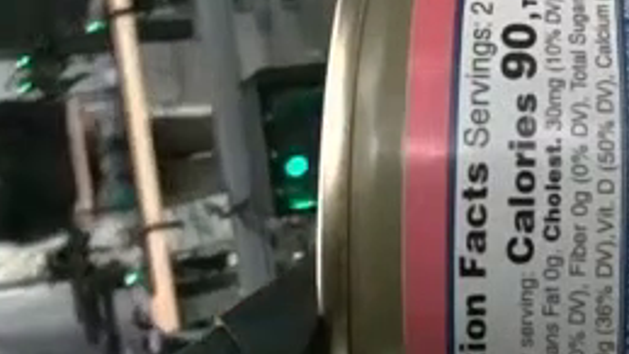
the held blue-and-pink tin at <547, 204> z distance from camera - 0.07 m
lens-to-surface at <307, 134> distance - 2.72 m
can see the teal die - NO
